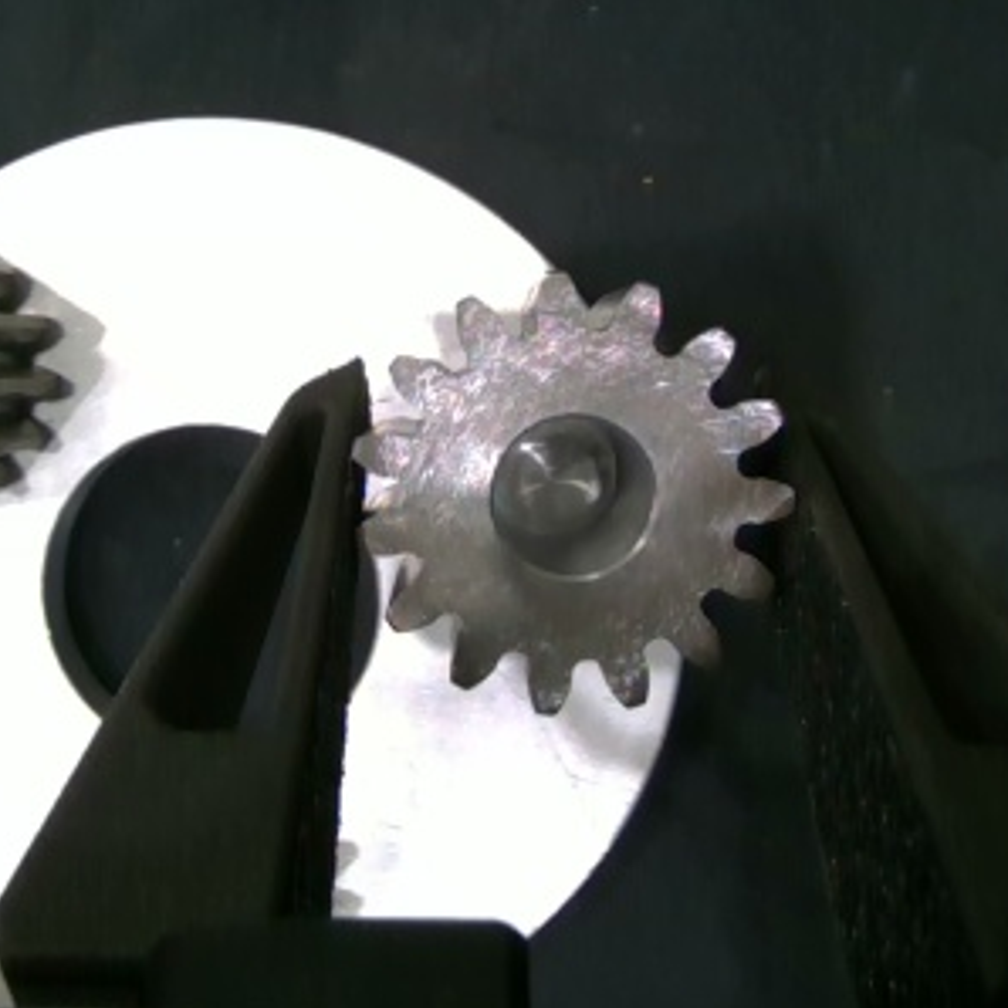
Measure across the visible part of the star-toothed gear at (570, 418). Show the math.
Actual span ≈ 3.6 cm
Opposite edges: (558, 274), (590, 659)
Apparent span = √((590 - 558)² + (659 - 274)²) = 386 px
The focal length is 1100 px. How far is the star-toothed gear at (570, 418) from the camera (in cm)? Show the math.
Depth = focal length × actual span / apparent span = 1100 × 3.6 / 386 = 10.3 cm
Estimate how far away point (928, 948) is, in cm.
7.3
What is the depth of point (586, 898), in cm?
16.9
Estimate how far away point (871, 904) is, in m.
0.085
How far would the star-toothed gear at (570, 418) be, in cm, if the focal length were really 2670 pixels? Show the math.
Depth = focal length × actual span / apparent span = 2670 × 3.6 / 386 = 24.9 cm
